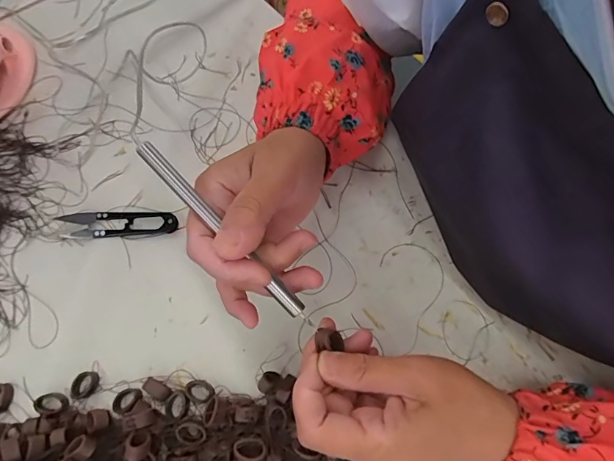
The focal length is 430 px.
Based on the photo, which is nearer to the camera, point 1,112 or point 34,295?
point 34,295

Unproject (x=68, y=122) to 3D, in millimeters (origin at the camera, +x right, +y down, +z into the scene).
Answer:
(-221, -100, 396)

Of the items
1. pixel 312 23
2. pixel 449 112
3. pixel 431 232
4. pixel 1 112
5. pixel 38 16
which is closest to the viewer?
pixel 449 112

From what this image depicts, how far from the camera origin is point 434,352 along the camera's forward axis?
1.061ft

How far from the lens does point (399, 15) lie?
286mm

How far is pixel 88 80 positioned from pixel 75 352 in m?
0.25

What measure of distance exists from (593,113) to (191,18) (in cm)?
37.5

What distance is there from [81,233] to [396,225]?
0.870 feet

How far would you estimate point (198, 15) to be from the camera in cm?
43.2

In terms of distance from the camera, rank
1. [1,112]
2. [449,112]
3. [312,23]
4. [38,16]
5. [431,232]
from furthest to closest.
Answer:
1. [38,16]
2. [1,112]
3. [431,232]
4. [312,23]
5. [449,112]

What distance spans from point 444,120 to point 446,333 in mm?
159

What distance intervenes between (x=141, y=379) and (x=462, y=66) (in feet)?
1.01

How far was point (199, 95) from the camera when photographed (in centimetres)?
40.4

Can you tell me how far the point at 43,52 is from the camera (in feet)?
1.37

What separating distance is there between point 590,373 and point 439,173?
0.599ft

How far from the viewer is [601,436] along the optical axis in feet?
0.76

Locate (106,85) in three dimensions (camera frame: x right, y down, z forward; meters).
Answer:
(-0.190, -0.137, 0.405)

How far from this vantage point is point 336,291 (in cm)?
34.1

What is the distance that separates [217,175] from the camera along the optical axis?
0.24 m

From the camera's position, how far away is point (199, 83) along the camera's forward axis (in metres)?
0.41

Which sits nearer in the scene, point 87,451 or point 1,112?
point 87,451

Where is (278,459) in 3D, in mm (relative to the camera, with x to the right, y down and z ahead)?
(-19, 153, 286)

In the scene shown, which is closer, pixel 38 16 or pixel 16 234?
pixel 16 234
